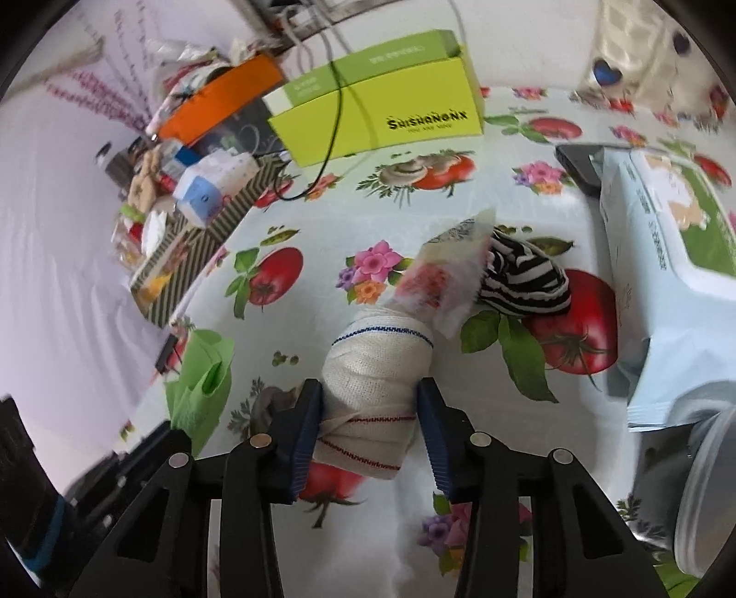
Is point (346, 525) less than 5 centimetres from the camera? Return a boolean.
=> false
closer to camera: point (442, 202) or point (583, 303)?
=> point (583, 303)
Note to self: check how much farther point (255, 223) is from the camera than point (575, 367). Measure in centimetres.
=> 22.0 centimetres
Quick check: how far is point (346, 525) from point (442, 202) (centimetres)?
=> 23.5 centimetres
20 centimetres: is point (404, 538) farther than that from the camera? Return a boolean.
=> false
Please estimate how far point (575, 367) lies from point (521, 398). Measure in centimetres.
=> 3.4 centimetres
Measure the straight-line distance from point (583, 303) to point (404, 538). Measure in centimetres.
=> 15.7 centimetres
